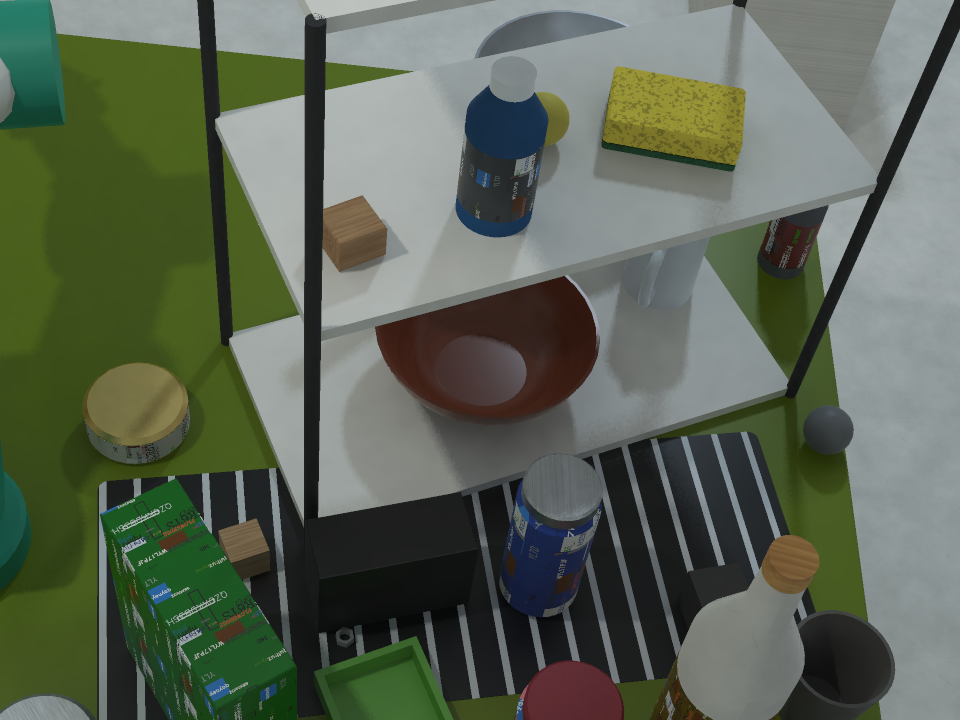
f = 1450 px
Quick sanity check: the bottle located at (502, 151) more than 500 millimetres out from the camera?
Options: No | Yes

Yes

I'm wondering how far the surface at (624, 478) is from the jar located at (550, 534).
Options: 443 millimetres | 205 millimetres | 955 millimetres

205 millimetres

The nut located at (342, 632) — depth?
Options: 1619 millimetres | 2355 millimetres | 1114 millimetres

1114 millimetres

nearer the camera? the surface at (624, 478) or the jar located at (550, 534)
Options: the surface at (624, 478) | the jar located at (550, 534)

the jar located at (550, 534)

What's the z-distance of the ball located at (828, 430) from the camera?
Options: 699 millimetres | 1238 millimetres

1238 millimetres

